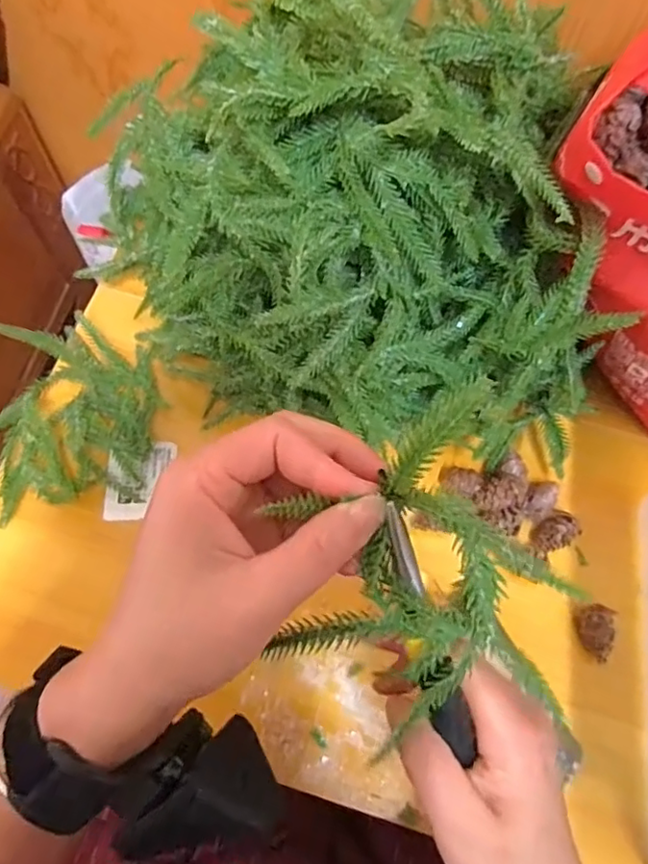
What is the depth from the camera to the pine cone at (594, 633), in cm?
38.5
